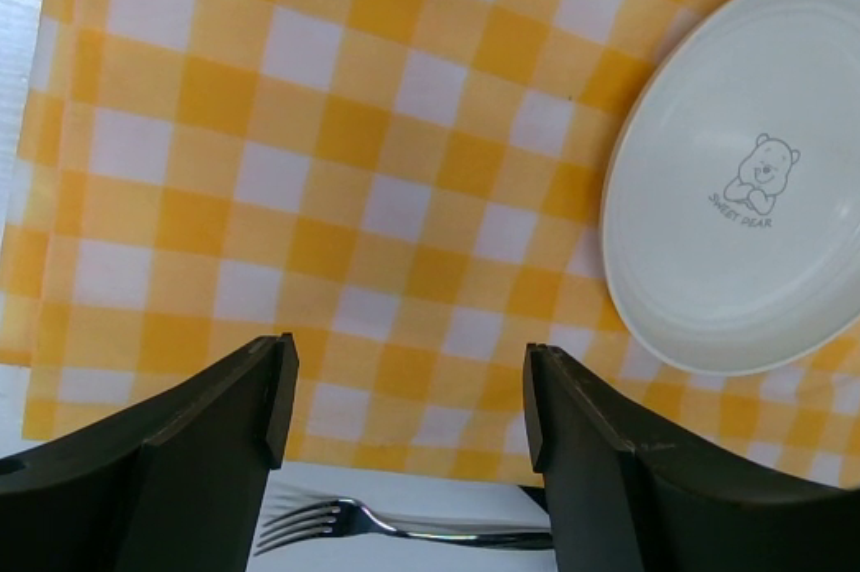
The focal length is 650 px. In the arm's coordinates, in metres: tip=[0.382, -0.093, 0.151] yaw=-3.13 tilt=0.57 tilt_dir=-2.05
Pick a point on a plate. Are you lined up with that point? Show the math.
Plate: pixel (776, 163)
Going straight down, the gripper lands at: (326, 208)
Error right in the picture ~ 0.220 m
Error up in the picture ~ 0.007 m
Picture right, in the arm's axes = (cos(yaw), sin(yaw)) = (cos(-3.13), sin(-3.13)) = (-1.000, -0.012)
Picture up, in the arm's axes = (-sin(yaw), cos(yaw)) = (0.012, -1.000)
Move = error right * picture right + error up * picture up = 0.220 * (-1.000, -0.012) + 0.007 * (0.012, -1.000) = (-0.220, -0.010) m
New position = tip + move = (0.382, -0.093) + (-0.220, -0.010) = (0.162, -0.103) m
Length of the move = sqrt((-0.220)**2 + (-0.010)**2) = 0.220 m
Lined up (within 0.02 m)? 0.220 >= 0.02, so no
